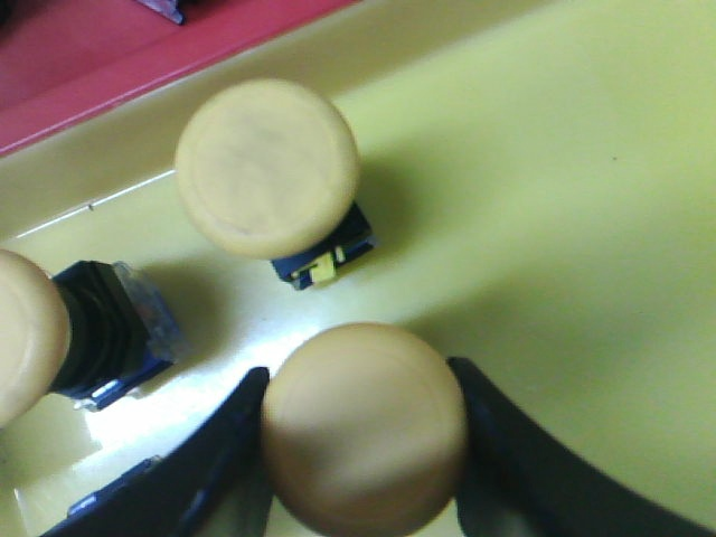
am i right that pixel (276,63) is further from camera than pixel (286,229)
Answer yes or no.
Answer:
Yes.
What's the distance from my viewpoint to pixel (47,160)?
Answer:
About 173 mm from the camera.
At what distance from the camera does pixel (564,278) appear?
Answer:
Its depth is about 178 mm.
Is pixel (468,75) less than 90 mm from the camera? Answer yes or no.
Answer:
No.
